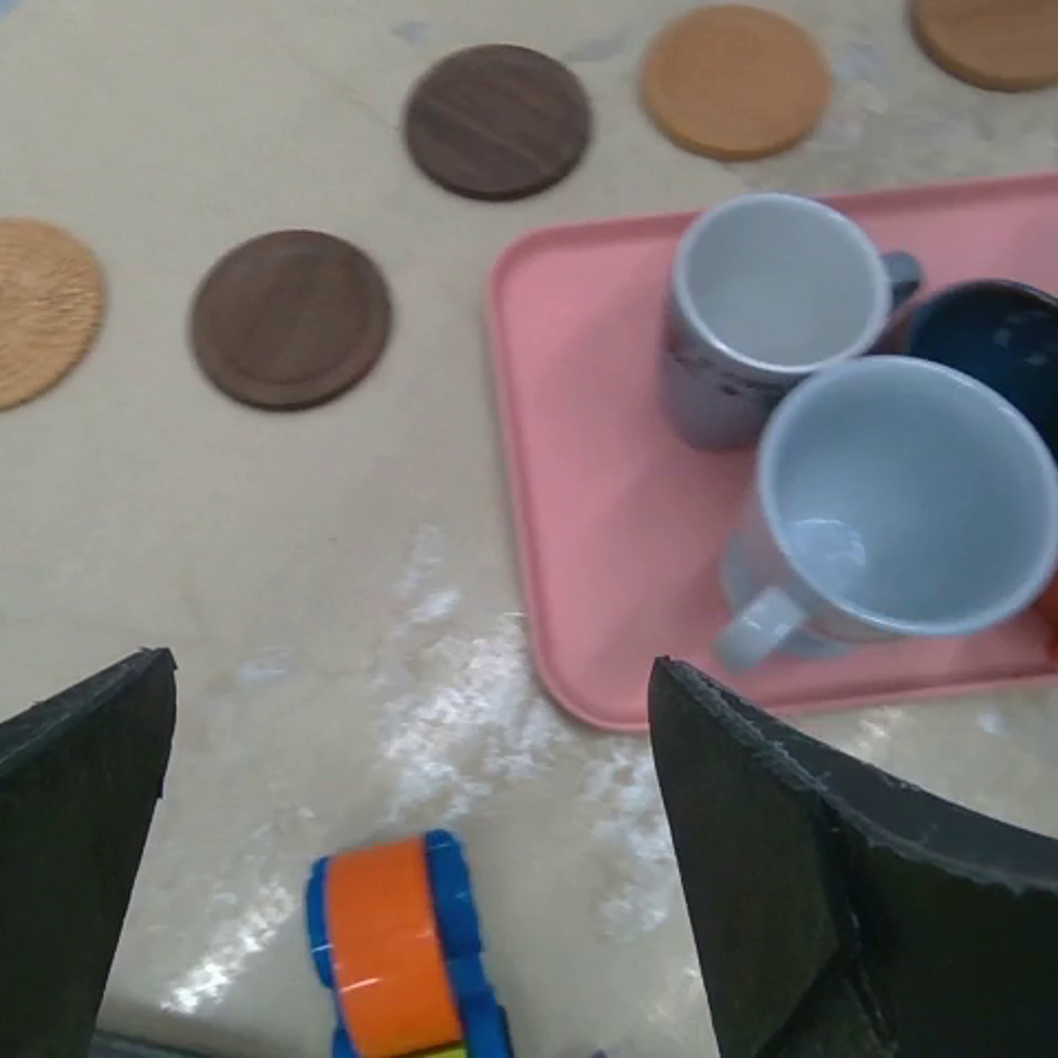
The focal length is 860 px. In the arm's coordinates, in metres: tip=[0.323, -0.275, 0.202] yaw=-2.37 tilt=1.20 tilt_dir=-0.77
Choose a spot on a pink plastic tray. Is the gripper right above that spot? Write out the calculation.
Pink plastic tray: pixel (622, 508)
Going straight down, the gripper lands at: (470, 773)
Error right in the image ≈ 0.064 m
Error up in the image ≈ 0.103 m
Image right, in the arm's axes = (cos(yaw), sin(yaw)) = (cos(-2.37), sin(-2.37)) = (-0.717, -0.697)
Image up, in the arm's axes = (-sin(yaw), cos(yaw)) = (0.697, -0.717)
Move = error right × image right + error up × image up = 0.064 × (-0.717, -0.697) + 0.103 × (0.697, -0.717) = (0.026, -0.118) m
Goal = tip + move = (0.323, -0.275) + (0.026, -0.118) = (0.349, -0.393) m
Distance to move = √(0.026² + (-0.118)²) = 0.121 m
Lined up (within 0.02 m)? 0.121 ≥ 0.02, so no
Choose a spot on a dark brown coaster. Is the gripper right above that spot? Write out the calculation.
Dark brown coaster: pixel (499, 115)
Going straight down, the gripper lands at: (470, 773)
Error right in the image ≈ 0.018 m
Error up in the image ≈ 0.301 m
Image right, in the arm's axes = (cos(yaw), sin(yaw)) = (cos(-2.37), sin(-2.37)) = (-0.717, -0.697)
Image up, in the arm's axes = (-sin(yaw), cos(yaw)) = (0.697, -0.717)
Move = error right × image right + error up × image up = 0.018 × (-0.717, -0.697) + 0.301 × (0.697, -0.717) = (0.197, -0.228) m
Goal = tip + move = (0.323, -0.275) + (0.197, -0.228) = (0.520, -0.503) m
Distance to move = √(0.197² + (-0.228)²) = 0.301 m
Lined up (within 0.02 m)? 0.301 ≥ 0.02, so no
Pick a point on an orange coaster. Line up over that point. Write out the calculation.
Orange coaster: pixel (735, 76)
Going straight down, the gripper lands at: (470, 773)
Error right in the image ≈ 0.132 m
Error up in the image ≈ 0.321 m
Image right, in the arm's axes = (cos(yaw), sin(yaw)) = (cos(-2.37), sin(-2.37)) = (-0.717, -0.697)
Image up, in the arm's axes = (-sin(yaw), cos(yaw)) = (0.697, -0.717)
Move = error right × image right + error up × image up = 0.132 × (-0.717, -0.697) + 0.321 × (0.697, -0.717) = (0.129, -0.322) m
Goal = tip + move = (0.323, -0.275) + (0.129, -0.322) = (0.452, -0.597) m
Distance to move = √(0.129² + (-0.322)²) = 0.347 m
Lined up before the move (within 0.02 m)? 0.347 ≥ 0.02, so no
